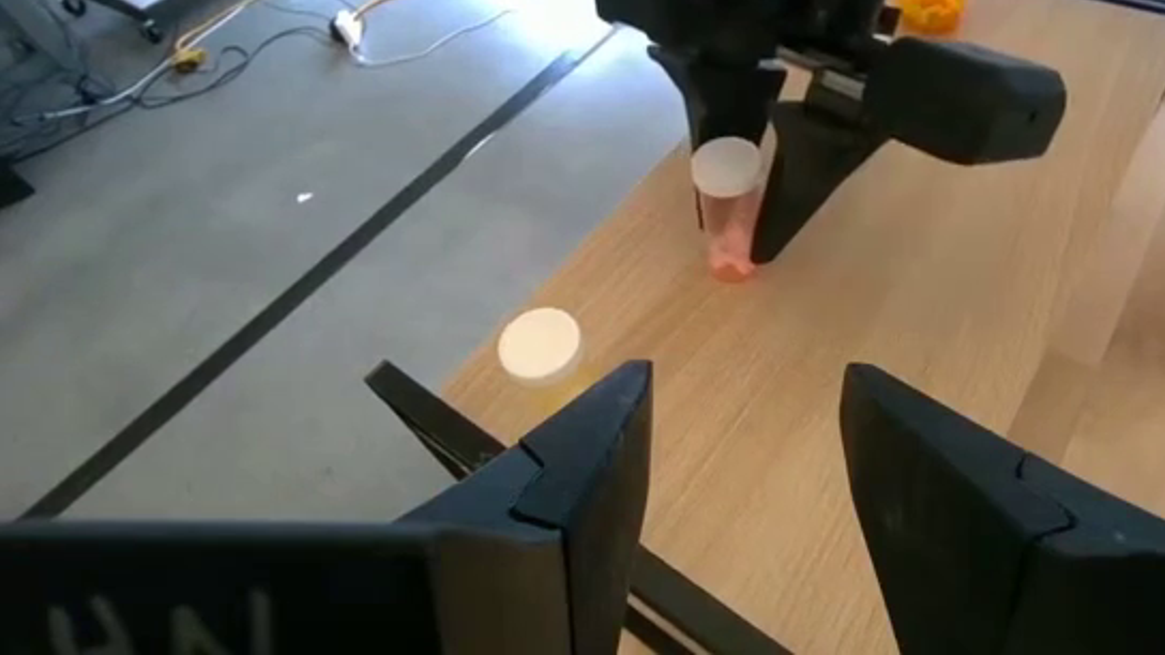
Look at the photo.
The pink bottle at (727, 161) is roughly 0.023 m across.
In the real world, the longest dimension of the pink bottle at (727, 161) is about 0.064 m.
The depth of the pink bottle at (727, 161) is 0.283 m.
